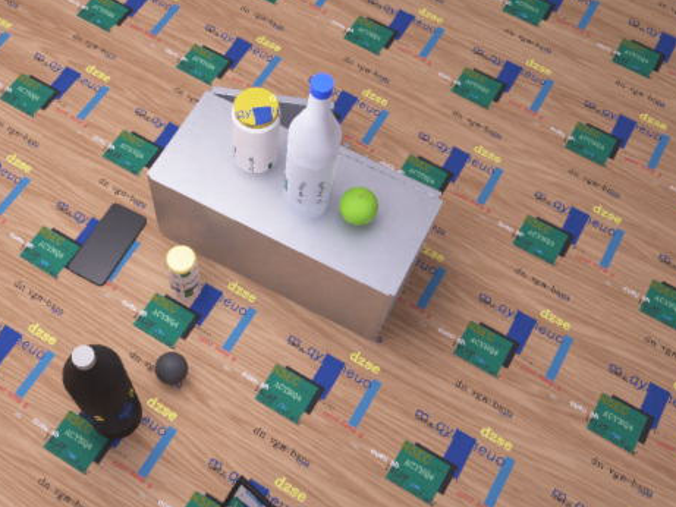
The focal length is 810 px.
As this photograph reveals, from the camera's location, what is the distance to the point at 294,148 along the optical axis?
3.790ft

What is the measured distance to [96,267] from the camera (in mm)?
1453

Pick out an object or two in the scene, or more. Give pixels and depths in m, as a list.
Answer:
- phone (107, 245): 1.474 m
- bottle (313, 153): 1.143 m
- can (184, 273): 1.335 m
- jar (255, 129): 1.227 m

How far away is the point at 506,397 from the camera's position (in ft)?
4.71

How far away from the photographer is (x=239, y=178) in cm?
133.2

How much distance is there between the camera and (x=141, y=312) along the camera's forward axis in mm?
1433

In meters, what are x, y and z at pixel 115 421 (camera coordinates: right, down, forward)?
(-0.346, 0.261, 1.234)

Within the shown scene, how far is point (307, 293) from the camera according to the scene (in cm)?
141.1

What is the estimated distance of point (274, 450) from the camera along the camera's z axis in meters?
1.35

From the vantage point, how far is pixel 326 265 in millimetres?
1283
